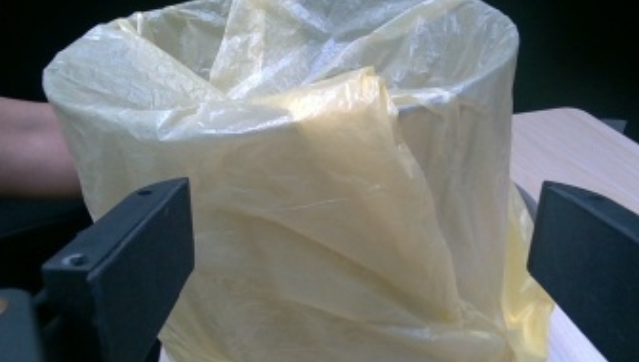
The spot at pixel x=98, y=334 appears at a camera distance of 6.1 cm.
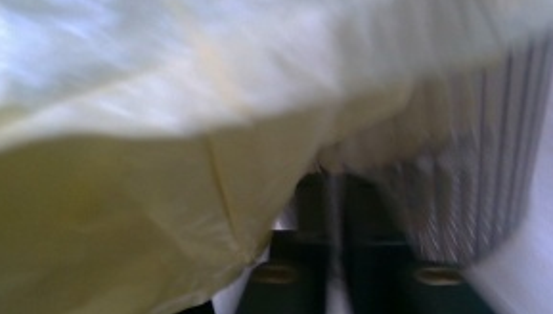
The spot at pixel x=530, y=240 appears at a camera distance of 23.5 cm.
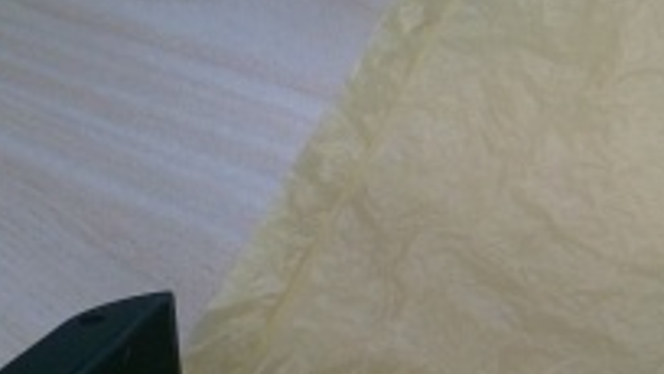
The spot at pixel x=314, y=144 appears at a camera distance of 13.1 cm.
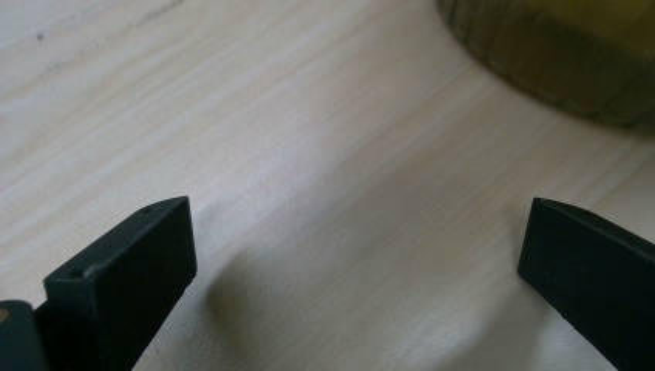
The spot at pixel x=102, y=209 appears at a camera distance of 12.9 cm.
